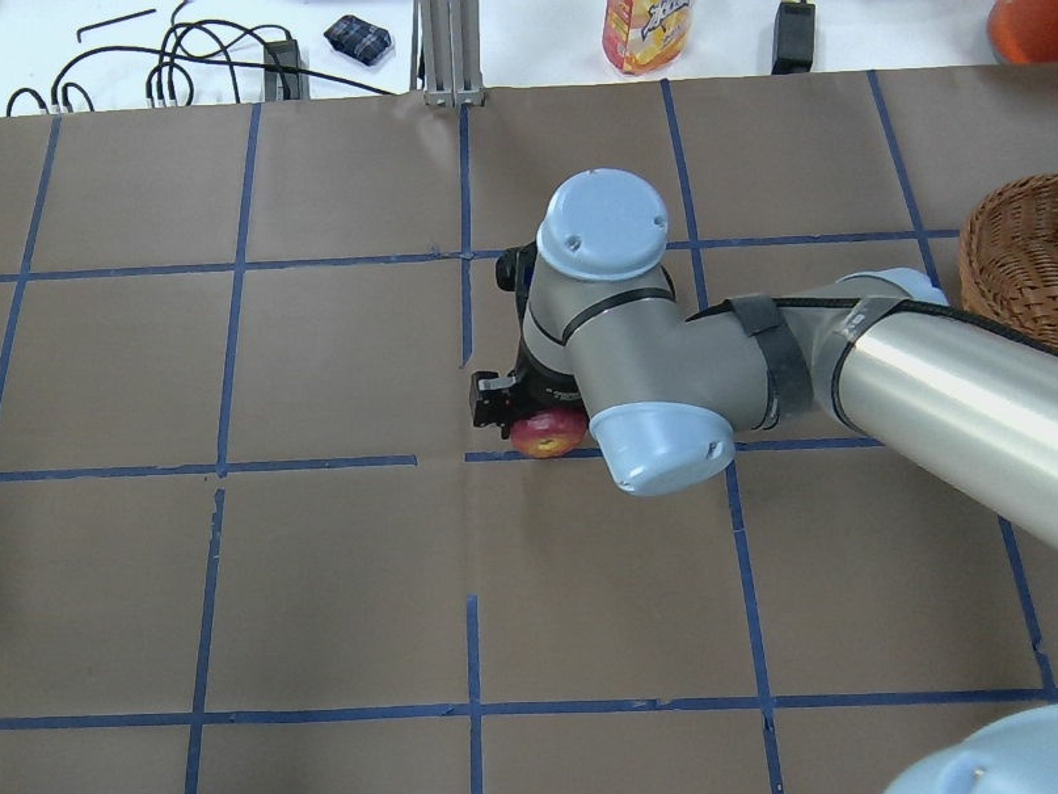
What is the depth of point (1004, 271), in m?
0.916
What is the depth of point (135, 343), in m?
0.959
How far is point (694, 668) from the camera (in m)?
0.792
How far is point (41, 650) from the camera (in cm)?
82.9
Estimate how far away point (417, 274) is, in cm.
97.9
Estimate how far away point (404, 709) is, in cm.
79.0
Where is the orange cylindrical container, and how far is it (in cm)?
(1021, 30), 110.5 cm
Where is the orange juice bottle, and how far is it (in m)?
(637, 36), 1.163 m
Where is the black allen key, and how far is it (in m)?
(138, 15), 1.285 m
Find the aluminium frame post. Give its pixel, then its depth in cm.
(451, 29), 97.6 cm
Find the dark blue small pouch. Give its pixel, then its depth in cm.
(365, 41), 120.6 cm
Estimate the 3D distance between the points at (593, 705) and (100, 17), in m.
1.156
